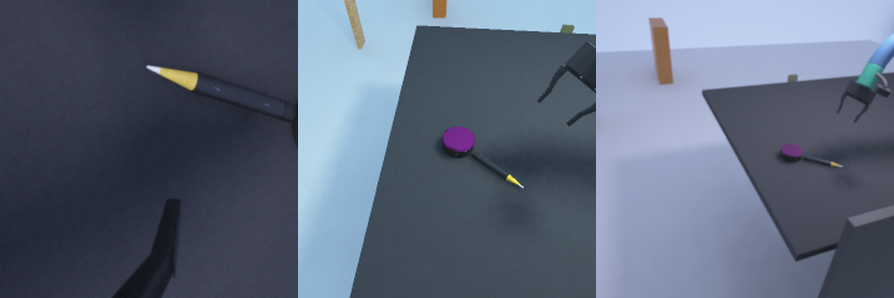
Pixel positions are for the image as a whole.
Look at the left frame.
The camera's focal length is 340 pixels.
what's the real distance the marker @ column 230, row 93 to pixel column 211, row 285 Looks like 175 mm.
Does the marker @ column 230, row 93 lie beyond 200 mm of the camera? yes
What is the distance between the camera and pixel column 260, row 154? About 312 mm.
